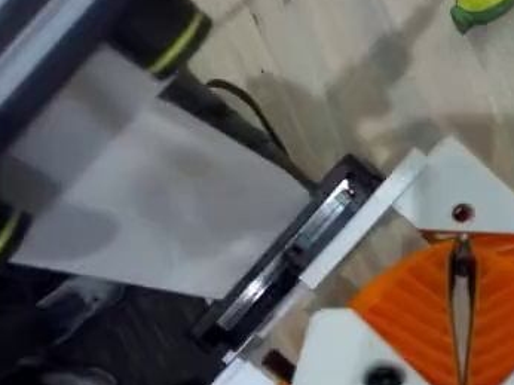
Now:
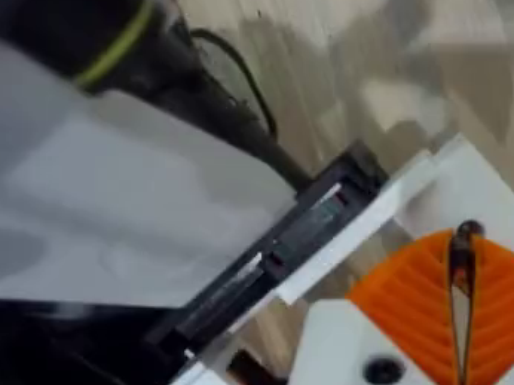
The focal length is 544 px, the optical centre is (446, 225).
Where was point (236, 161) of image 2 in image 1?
[258, 164]
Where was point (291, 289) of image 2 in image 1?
[313, 276]
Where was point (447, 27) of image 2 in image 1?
[428, 63]
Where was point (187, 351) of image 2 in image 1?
[225, 347]
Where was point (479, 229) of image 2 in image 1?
[469, 212]
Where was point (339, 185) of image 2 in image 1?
[346, 181]
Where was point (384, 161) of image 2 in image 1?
hidden
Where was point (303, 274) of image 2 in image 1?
[321, 262]
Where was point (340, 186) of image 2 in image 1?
[347, 182]
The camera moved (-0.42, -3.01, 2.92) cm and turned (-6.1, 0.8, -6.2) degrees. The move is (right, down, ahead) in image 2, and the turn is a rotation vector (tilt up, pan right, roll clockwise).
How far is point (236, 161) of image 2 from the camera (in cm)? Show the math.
Match in image 1: (258, 164)
Lens distortion: small
Corrected for the turn = (258, 164) rotated by (6.1, -0.8, 6.2) degrees = (257, 83)
Shift in y = 83 - 161 = -78 px
Pixels from centre = 83 - 225 = -142 px
Depth = (focal length * move down - pixels from centre * move ahead) / shift = (544 * (-3.01) - (-142) * 2.92) / (-78) = (-1637.44 - (-414.64)) / (-78) = -1222.8 / (-78) = 15.7 cm
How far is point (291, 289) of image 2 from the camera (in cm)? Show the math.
Match in image 1: (313, 276)
Lens distortion: small
Corrected for the turn = (313, 276) rotated by (6.1, -0.8, 6.2) degrees = (304, 203)
Shift in y = 203 - 289 = -86 px
Pixels from centre = 203 - 225 = -22 px
Depth = (focal length * move down - pixels from centre * move ahead) / shift = (544 * (-3.01) - (-22) * 2.92) / (-86) = (-1637.44 - (-64.24)) / (-86) = -1573.2 / (-86) = 18.3 cm
